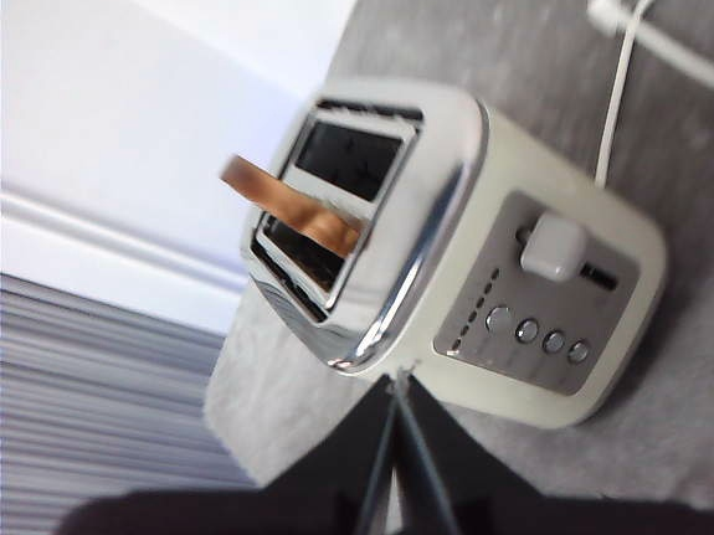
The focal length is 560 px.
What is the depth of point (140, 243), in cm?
127.0
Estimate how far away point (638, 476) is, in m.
0.32
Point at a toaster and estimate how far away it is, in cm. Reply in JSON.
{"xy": [501, 278], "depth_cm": 25.7}
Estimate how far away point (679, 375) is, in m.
0.32
